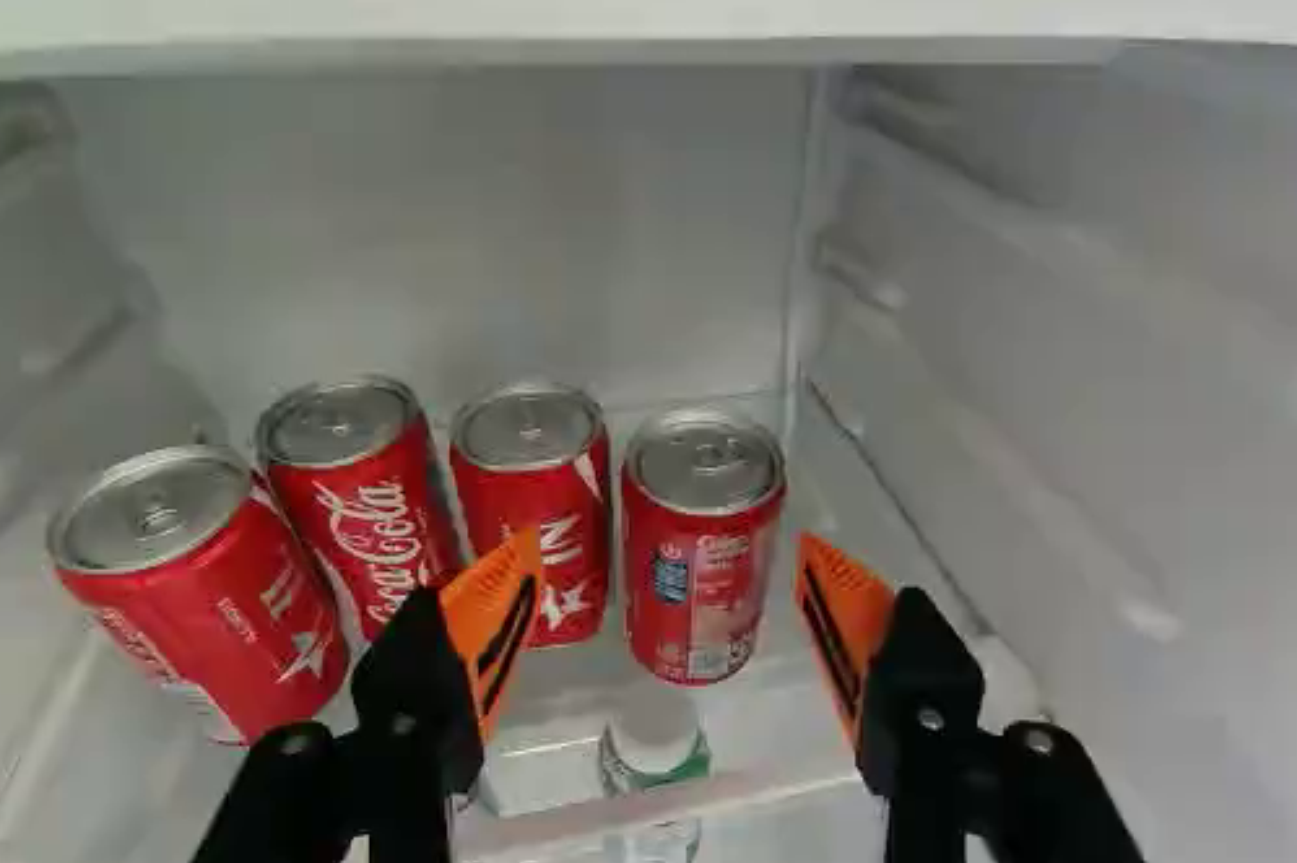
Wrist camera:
* **the red drink can physical width (m):** 0.05
* **depth reading for the red drink can (m):** 0.20
* **depth reading for the fridge (m):** 0.34
* **the red drink can length estimate (m):** 0.11
* **the red drink can to the fridge straight line (m):** 0.25
